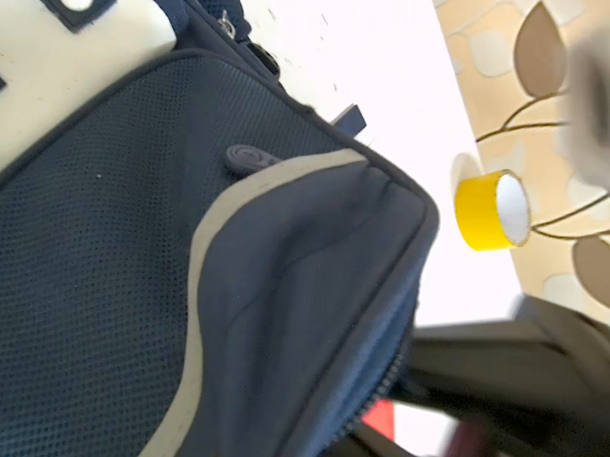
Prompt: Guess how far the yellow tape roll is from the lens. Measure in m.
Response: 0.479

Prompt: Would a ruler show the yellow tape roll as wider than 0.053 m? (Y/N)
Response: Y

